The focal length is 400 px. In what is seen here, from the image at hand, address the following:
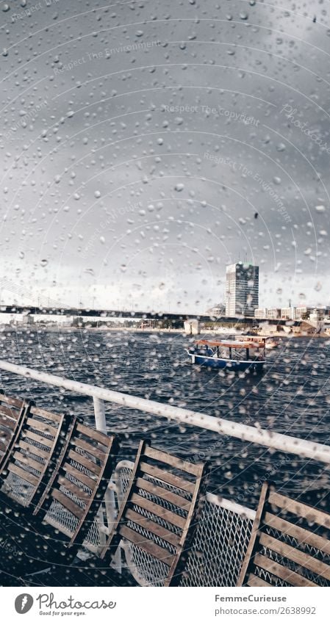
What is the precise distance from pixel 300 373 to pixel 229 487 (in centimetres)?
2806

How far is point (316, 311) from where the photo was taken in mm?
3428

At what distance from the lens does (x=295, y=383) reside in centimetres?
2924

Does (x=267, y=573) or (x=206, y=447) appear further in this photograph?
(x=206, y=447)

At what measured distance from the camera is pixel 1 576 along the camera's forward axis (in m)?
1.55

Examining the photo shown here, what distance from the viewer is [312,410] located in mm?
19943

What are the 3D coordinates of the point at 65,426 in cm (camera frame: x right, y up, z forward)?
(-49, -57, 199)

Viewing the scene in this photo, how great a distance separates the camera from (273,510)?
48.2 inches

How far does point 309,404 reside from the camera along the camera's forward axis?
1982cm

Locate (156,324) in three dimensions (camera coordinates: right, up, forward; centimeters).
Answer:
(-17, -28, 851)

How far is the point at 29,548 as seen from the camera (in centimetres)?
178

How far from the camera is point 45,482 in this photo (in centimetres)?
202

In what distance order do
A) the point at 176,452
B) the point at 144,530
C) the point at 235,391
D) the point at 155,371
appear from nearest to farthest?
1. the point at 144,530
2. the point at 176,452
3. the point at 235,391
4. the point at 155,371

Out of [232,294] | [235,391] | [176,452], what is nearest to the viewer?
[232,294]

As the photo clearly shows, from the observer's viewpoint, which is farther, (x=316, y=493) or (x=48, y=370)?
(x=48, y=370)

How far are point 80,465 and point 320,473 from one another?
954 centimetres

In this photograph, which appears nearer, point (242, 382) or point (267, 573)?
point (267, 573)

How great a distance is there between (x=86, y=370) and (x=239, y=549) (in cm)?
2813

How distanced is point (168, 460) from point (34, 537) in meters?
0.91

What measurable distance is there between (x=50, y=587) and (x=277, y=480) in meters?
8.41

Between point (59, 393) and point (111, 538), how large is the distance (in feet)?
57.6

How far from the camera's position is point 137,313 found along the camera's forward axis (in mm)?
3049

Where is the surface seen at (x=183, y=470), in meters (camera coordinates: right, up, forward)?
(0.06, -0.55, 1.39)
